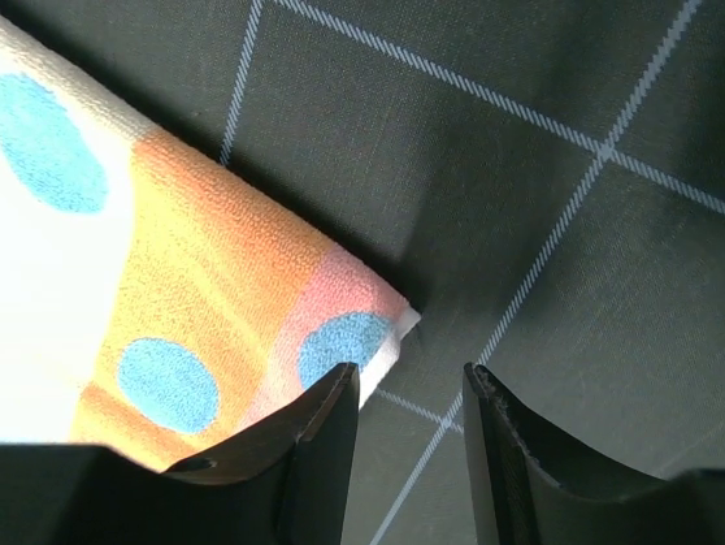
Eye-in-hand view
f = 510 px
What's the range from the camera to the towel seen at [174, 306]? Reply in plain English.
=> I'd say 7.1 inches.
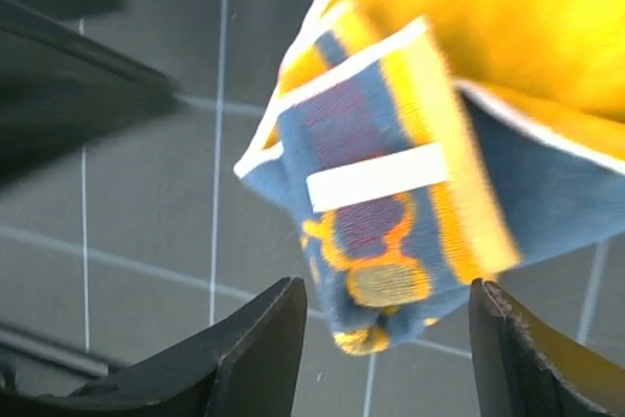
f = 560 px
What's the range from the camera to the white tag? Reply in plain English.
=> I'd say 8.6 inches.
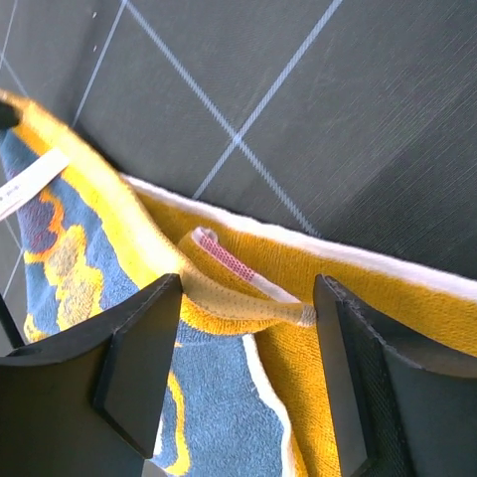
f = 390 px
What's the range from the camera to the towel seen at [247, 412]? Reply in plain English.
=> I'd say 6.7 inches.
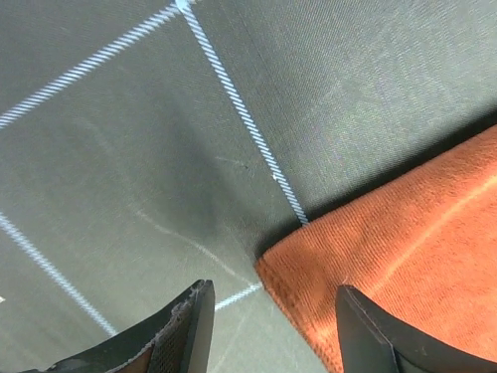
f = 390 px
What's the range from the camera to the rust-brown towel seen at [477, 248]? Reply in plain English.
=> I'd say 6.9 inches.
